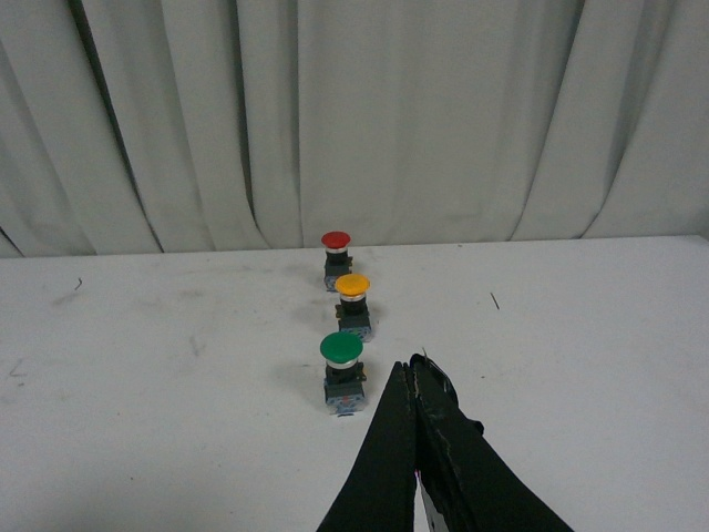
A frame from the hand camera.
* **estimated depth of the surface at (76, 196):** 0.64 meters
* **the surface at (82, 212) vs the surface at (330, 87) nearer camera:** the surface at (330, 87)
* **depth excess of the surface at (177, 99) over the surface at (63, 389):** 0.11 meters
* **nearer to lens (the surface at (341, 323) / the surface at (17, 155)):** the surface at (341, 323)
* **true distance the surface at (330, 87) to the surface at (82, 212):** 0.42 meters
